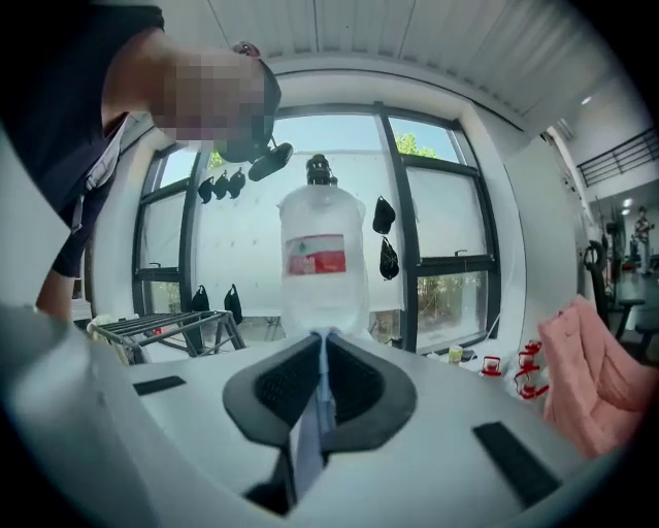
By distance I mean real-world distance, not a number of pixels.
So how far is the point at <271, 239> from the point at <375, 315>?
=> approximately 91.6 cm
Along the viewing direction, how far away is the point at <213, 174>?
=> approximately 107.2 cm
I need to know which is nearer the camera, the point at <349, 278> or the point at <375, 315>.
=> the point at <349, 278>
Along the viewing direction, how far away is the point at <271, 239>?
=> approximately 106.0 cm
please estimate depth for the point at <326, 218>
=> approximately 40.0 cm
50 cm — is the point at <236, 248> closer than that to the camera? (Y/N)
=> N
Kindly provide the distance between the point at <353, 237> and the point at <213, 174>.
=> approximately 146.1 cm
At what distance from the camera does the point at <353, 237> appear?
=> approximately 41.7 cm
